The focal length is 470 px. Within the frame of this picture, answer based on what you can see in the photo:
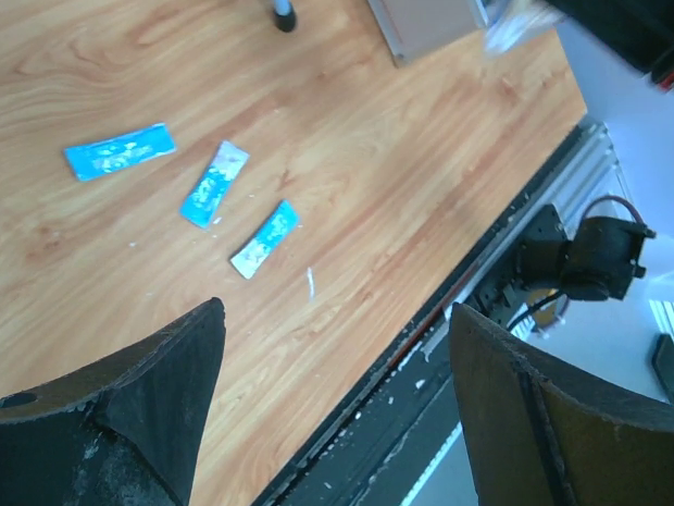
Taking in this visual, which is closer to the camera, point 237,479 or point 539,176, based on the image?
point 237,479

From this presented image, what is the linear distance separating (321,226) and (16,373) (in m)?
0.266

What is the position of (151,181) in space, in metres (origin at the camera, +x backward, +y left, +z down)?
(-0.367, 0.145, -0.056)

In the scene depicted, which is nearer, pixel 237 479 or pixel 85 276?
pixel 85 276

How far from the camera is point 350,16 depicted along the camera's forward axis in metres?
0.474

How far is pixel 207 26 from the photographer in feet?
1.287

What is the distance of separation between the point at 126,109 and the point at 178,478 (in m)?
0.322

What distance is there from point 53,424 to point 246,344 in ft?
1.172

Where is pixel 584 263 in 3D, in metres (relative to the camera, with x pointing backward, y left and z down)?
(-0.509, -0.270, 0.012)

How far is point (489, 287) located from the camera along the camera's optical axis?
1.900 ft

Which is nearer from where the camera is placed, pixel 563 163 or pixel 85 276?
pixel 85 276

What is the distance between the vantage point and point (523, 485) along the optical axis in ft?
0.292

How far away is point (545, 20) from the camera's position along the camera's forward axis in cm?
28.7

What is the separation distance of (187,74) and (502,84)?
0.414 m

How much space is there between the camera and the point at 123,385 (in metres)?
0.081

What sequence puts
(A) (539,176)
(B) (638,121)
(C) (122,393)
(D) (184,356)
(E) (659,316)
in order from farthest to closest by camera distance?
(E) (659,316) → (B) (638,121) → (A) (539,176) → (D) (184,356) → (C) (122,393)

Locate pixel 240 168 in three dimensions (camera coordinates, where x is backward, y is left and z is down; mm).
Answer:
(-407, 83, -73)

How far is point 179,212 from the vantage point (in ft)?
1.238

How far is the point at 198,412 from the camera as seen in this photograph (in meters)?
0.121

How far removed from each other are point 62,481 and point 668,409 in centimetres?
8.8

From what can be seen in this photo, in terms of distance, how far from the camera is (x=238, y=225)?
15.98 inches

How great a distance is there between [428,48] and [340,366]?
0.327 meters

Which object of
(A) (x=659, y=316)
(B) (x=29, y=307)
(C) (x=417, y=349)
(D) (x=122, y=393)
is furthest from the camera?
(A) (x=659, y=316)
